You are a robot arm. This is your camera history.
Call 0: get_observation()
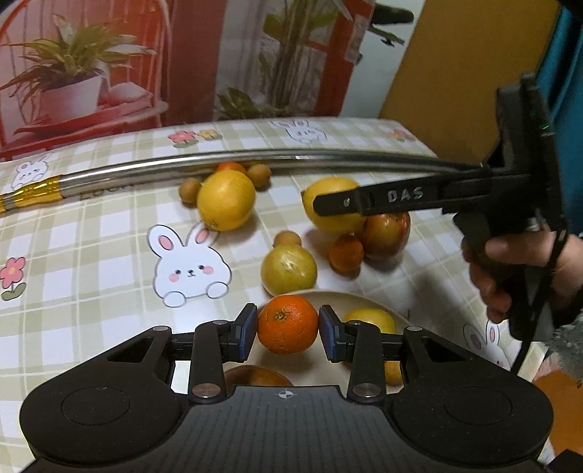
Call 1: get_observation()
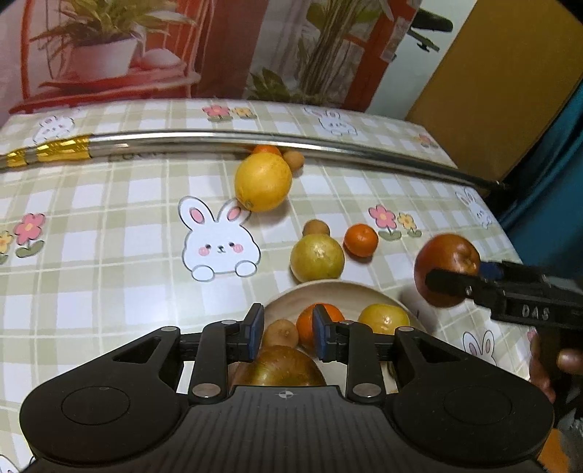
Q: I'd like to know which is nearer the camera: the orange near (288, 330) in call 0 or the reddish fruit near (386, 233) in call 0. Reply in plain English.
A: It looks like the orange is nearer.
